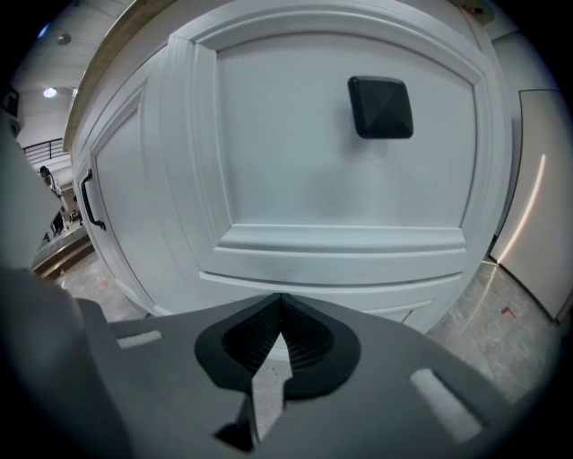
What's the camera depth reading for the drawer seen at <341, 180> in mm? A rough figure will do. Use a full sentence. As far as I can tell, the drawer seen at <341, 180> is 81 mm from the camera.
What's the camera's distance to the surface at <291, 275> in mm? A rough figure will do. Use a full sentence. The depth of the surface at <291, 275> is 104 mm.
